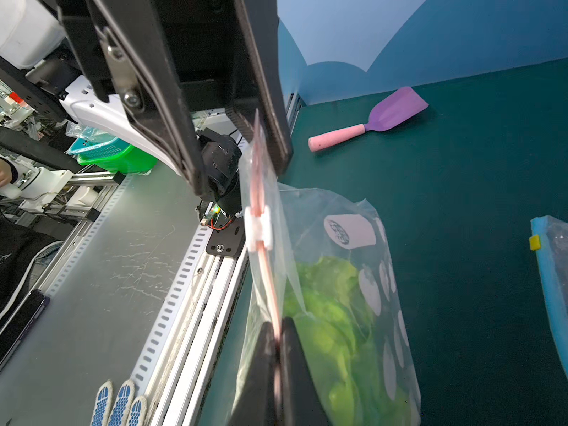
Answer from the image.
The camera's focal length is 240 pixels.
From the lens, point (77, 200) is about 0.76 m away.
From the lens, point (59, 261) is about 0.60 m away.
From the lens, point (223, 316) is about 0.36 m away.
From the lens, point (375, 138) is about 0.44 m away.
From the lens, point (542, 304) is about 0.26 m away.
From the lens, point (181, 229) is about 0.50 m away.
